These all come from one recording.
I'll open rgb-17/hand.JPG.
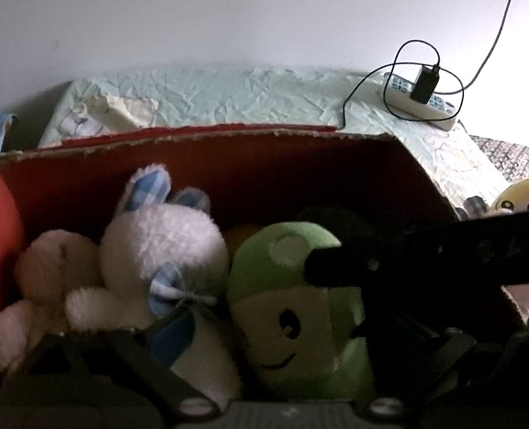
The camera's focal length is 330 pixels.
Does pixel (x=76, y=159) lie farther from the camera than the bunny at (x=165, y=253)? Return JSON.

{"answer": true}

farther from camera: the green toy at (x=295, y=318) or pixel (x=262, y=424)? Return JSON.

{"answer": "green toy at (x=295, y=318)"}

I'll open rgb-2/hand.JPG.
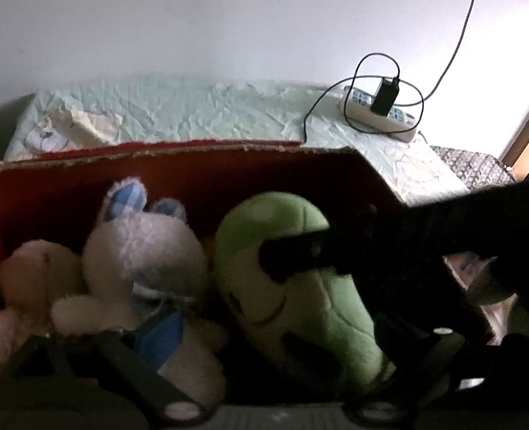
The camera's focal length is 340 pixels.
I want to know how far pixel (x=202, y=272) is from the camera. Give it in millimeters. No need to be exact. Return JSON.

{"answer_mm": 187}

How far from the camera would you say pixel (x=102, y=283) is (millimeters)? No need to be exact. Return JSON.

{"answer_mm": 153}

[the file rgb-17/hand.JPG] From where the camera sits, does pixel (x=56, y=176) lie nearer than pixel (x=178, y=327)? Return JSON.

{"answer": false}

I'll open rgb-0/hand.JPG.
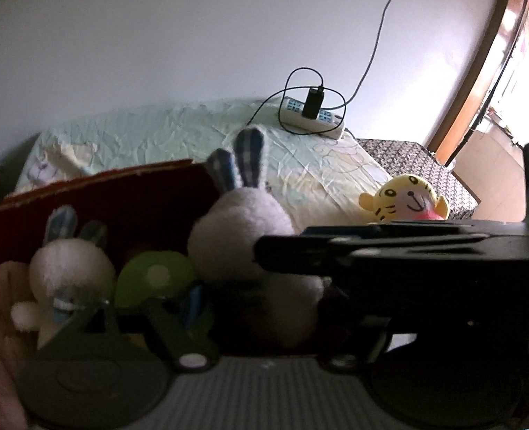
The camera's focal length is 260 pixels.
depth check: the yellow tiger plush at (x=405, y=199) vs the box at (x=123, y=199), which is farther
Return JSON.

{"answer": "yellow tiger plush"}

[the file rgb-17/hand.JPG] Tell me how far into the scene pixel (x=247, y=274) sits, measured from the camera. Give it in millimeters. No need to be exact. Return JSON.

{"answer_mm": 158}

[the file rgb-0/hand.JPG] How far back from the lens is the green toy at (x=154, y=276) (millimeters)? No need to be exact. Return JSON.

{"answer_mm": 139}

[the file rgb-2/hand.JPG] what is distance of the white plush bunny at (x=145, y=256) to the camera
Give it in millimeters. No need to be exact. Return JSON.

{"answer_mm": 159}

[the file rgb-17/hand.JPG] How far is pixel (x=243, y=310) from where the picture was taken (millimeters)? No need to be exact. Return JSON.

{"answer_mm": 153}

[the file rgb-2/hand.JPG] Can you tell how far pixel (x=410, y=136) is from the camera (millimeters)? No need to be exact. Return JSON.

{"answer_mm": 622}

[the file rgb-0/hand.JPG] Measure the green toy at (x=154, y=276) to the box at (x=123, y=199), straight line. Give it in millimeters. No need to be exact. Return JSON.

{"answer_mm": 100}

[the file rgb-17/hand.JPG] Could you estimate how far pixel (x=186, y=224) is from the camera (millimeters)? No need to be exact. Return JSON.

{"answer_mm": 159}

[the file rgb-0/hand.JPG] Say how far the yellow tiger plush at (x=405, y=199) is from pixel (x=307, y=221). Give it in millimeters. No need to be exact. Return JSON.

{"answer_mm": 162}

